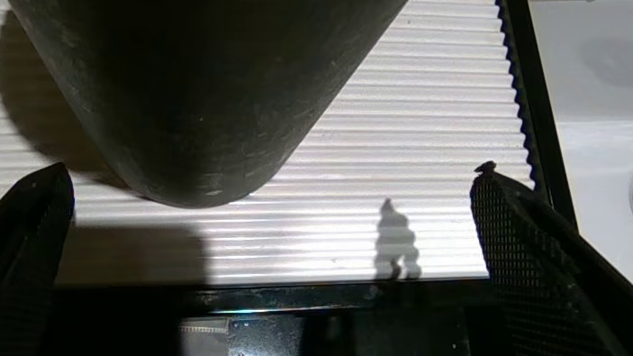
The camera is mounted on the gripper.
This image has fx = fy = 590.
Prompt: From the camera's point of view, how much farther is the white top panel at (413, 109) than the small white packet at (202, 347) (cm)? Just the number.
Response: 2.5

Prompt: From the camera's point of view, how much farther is the surface at (225, 352) than the surface at (194, 55) (cm)? Just the number.
Response: 8.9

Prompt: From the camera's point of view, how much farther is the surface at (434, 122) than the surface at (79, 216) (cm)? Just the number.
Response: 3.5

